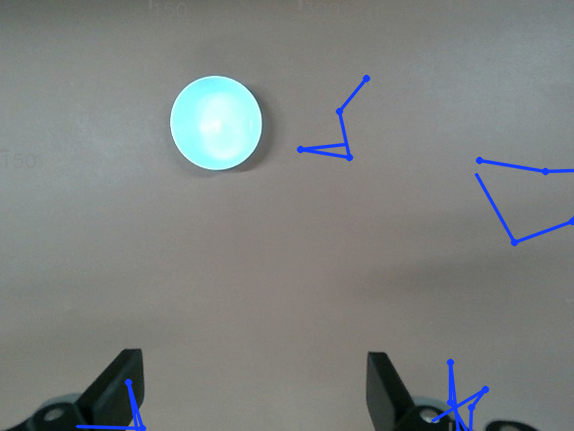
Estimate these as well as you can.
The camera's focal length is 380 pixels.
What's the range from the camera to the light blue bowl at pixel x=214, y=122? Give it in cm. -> 53.1
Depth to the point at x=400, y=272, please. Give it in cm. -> 57.1
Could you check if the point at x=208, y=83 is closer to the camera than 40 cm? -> no
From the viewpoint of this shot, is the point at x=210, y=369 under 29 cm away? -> no
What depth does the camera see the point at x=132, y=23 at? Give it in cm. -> 52.5
